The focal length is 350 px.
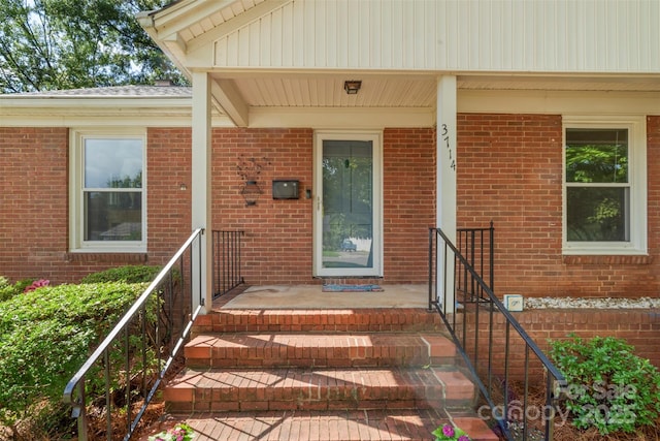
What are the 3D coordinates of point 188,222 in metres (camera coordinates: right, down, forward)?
(-1.88, 0.03, 4.65)

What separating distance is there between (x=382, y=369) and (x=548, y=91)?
12.3ft

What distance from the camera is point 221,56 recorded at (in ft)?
10.0

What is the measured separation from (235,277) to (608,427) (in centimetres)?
396

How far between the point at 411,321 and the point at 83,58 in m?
14.9

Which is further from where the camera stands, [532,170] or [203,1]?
[532,170]

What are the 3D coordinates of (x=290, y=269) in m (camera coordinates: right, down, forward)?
(-0.52, 0.64, 4.61)

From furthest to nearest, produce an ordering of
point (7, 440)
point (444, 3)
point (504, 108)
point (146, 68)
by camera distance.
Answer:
point (146, 68) → point (504, 108) → point (444, 3) → point (7, 440)

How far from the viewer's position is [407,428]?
2260 millimetres

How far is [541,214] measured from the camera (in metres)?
4.28

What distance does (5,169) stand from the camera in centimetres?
459

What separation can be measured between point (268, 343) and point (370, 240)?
89.4 inches

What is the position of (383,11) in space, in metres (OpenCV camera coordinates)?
(0.47, -1.83, 3.08)

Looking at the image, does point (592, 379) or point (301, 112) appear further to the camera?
point (301, 112)

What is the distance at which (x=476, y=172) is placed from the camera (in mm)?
4273

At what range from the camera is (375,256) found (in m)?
4.70

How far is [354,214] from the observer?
4730mm

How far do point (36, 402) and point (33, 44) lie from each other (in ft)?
50.3

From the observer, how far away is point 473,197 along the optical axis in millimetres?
4270

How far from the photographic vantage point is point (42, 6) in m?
12.3

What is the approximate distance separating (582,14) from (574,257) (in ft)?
8.72

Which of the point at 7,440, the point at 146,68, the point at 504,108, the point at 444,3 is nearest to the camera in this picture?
the point at 7,440

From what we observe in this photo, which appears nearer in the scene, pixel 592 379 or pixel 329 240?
pixel 592 379
